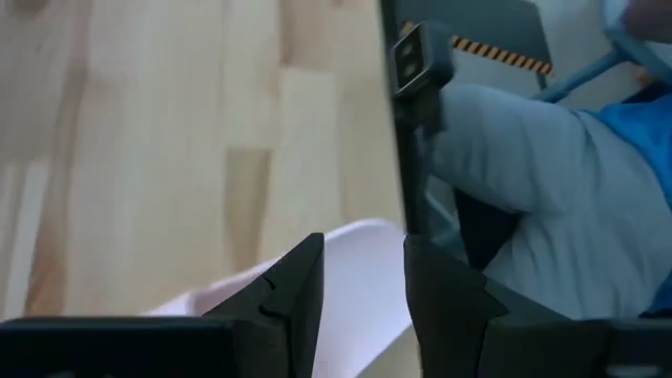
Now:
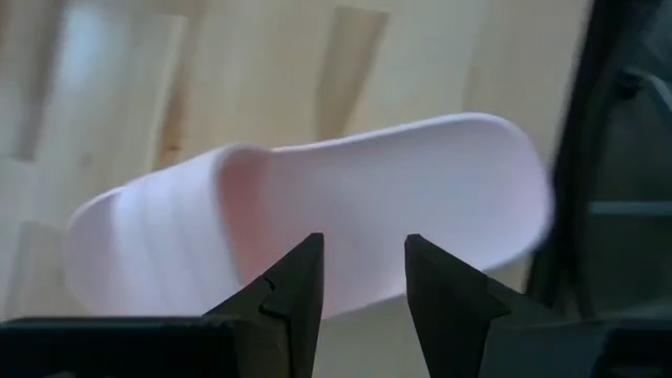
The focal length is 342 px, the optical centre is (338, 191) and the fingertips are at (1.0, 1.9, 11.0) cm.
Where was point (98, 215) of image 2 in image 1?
out of view
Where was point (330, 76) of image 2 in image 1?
[233, 210]
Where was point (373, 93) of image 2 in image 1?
[274, 221]
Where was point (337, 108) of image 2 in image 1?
[246, 239]
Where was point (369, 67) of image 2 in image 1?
[266, 199]
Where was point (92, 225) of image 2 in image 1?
out of view
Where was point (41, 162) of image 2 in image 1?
out of view
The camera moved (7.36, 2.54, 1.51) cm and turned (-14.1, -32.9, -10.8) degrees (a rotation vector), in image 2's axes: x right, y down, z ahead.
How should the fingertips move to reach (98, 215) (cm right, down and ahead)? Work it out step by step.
Match in image 1: out of view, so can't triangulate
Depth ≈ 18.4 cm
Right of the camera ≈ -13.1 cm
Down from the camera ≈ 1.3 cm
Offset = (right, down, depth) - fingertips = (-13.1, 1.3, 18.4) - (1.0, 1.9, 11.0) = (-14.1, -0.6, 7.4) cm
If I closed now, would that point be between the fingertips? no
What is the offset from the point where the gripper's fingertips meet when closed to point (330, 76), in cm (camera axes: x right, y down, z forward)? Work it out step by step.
Match in image 1: (233, 210)
Lens distortion: small
With the camera's turn undone = (233, 210) rotated by (14.1, 32.9, 10.8) degrees = (441, 122)
Shift in x = 441 - 330 = 111 px
Pixels from centre = 441 - 338 = 103 px
Depth = (focal length * move right - pixels from centre * move ahead) / shift = (342 * 7.36 - 103 * 1.51) / 111 = (2517.12 - 155.53) / 111 = 2361.59 / 111 = 21.3 cm
Right of the camera = (x - centre x) * depth / focal length = (330 - 338) * 21.3 / 342 = -0.5 cm
Down from the camera = (y - centre y) * depth / focal length = (76 - 191) * 21.3 / 342 = -7.2 cm
Offset = (right, down, depth) - fingertips = (-0.5, -7.2, 21.3) - (1.0, 1.9, 11.0) = (-1.5, -9.1, 10.3) cm
If I closed now, would that point be between the fingertips? no
